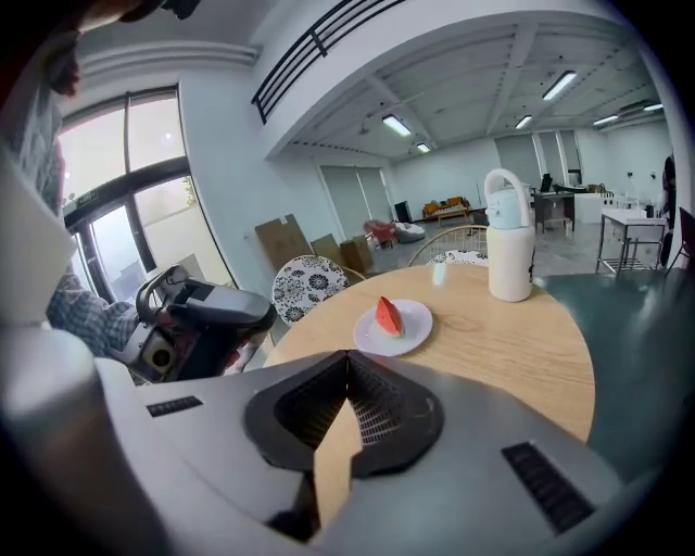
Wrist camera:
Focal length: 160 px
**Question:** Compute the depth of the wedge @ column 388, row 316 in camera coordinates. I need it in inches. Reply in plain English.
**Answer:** The camera is 10 inches from the wedge @ column 388, row 316.

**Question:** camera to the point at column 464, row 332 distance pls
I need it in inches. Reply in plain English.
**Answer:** It's roughly 8 inches from the lens.

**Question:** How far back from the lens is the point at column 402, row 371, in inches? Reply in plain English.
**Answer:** Its depth is about 3 inches.

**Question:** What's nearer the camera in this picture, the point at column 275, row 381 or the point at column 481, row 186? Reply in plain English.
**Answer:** The point at column 275, row 381 is nearer the lens.

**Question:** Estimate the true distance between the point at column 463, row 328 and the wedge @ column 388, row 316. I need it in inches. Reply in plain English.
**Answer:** That's roughly 5 inches.

